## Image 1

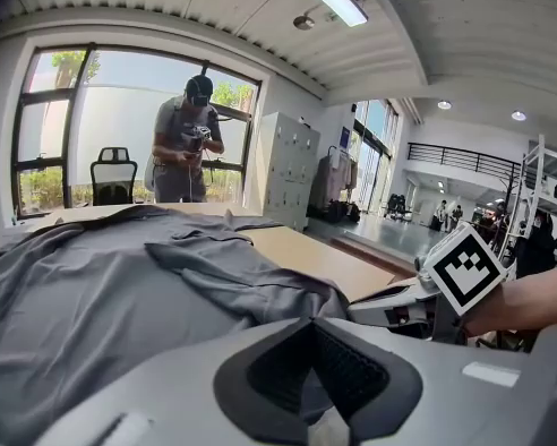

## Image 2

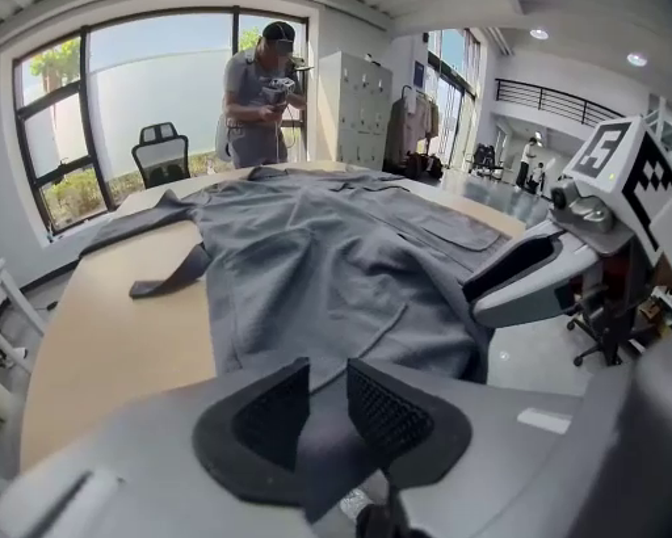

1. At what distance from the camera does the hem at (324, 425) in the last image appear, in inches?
3.9 inches, roughly.
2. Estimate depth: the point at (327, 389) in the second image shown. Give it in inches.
Depth: 4.7 inches.
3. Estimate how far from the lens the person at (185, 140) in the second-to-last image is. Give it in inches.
Around 45.3 inches.
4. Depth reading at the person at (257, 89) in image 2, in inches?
Approximately 34.6 inches.
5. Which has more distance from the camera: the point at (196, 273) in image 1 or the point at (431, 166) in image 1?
I think the point at (431, 166) in image 1.
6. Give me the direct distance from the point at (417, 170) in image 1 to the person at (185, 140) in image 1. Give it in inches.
308.6 inches or so.
